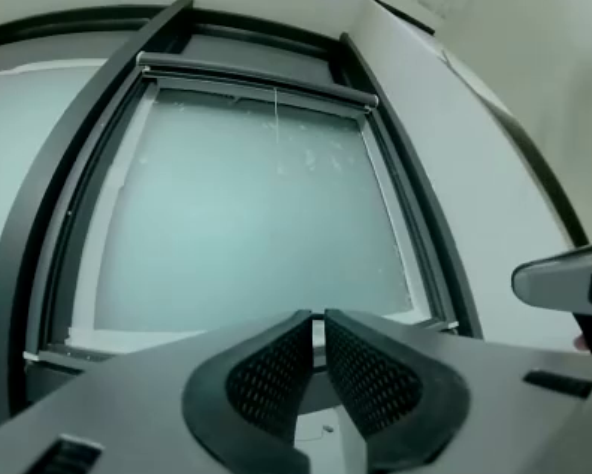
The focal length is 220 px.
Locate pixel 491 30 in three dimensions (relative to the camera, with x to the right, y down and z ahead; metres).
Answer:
(0.473, -0.492, 0.293)

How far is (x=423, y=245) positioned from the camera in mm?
520

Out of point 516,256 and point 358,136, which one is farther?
point 358,136

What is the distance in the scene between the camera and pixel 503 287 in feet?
1.247

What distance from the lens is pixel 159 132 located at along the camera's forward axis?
21.05 inches

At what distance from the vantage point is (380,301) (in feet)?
1.720

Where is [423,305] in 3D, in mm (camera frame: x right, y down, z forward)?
(311, 178, 505)

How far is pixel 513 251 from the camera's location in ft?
1.172

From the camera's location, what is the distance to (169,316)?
39.8cm

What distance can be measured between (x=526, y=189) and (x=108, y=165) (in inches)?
36.17

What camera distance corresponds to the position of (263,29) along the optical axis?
924 millimetres

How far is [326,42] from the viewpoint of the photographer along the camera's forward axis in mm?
1018

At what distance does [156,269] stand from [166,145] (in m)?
0.326

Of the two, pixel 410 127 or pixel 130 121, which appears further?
pixel 410 127

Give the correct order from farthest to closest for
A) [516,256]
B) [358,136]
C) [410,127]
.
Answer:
[358,136]
[410,127]
[516,256]

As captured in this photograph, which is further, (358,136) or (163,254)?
(358,136)

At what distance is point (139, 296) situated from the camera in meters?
0.394

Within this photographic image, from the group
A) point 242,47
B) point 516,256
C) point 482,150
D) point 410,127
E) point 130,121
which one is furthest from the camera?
point 242,47

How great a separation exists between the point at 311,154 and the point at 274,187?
18.0 centimetres

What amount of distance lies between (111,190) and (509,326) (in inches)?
36.53

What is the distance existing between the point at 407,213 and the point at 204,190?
1.736ft

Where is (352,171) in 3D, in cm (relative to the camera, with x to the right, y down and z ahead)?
(17.5, -20.5, 67.0)

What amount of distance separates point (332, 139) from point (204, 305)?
2.019 feet
